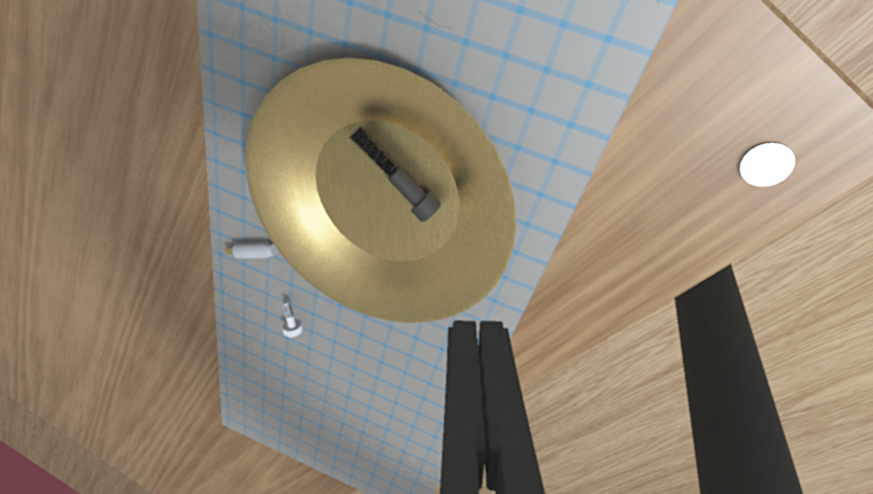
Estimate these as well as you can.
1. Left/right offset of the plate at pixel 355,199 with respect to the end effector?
6.4 centimetres left
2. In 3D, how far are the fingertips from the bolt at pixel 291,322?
25.9 centimetres
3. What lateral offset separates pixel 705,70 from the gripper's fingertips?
10.0 centimetres right
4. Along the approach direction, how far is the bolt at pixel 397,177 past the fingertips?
13.5 centimetres
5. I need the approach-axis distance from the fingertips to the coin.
9.9 centimetres
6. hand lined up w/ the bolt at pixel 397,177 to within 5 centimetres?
yes
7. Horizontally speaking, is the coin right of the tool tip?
yes
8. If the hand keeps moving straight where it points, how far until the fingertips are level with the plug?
17.4 centimetres
